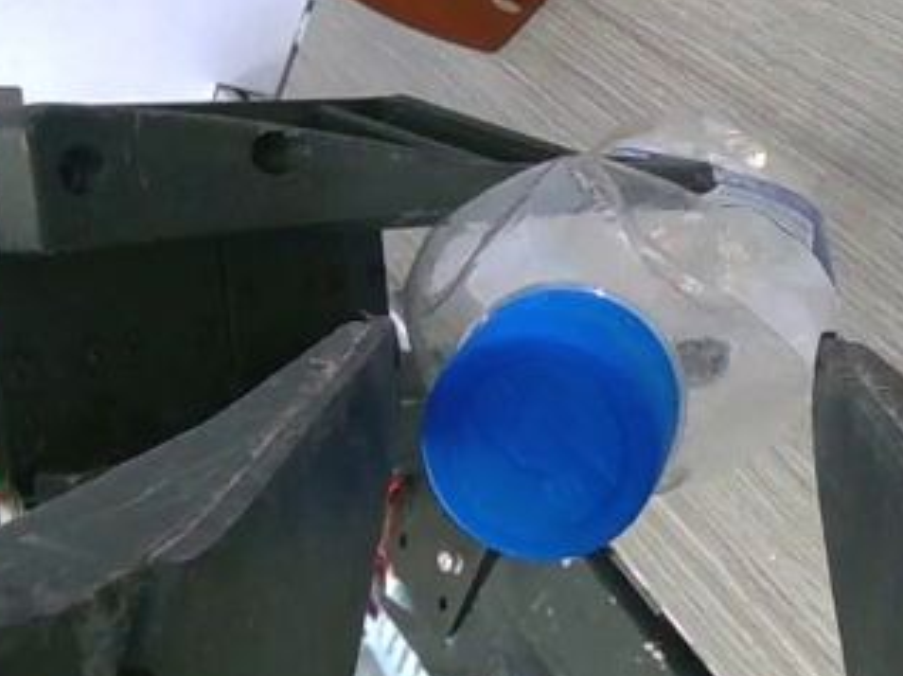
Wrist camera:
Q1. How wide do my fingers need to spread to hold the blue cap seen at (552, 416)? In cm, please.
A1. 2.9 cm

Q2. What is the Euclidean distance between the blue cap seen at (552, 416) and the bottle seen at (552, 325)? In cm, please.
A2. 1.1 cm

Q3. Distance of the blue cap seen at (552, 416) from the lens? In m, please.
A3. 0.148 m

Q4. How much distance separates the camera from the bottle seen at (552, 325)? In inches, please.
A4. 5.9 in

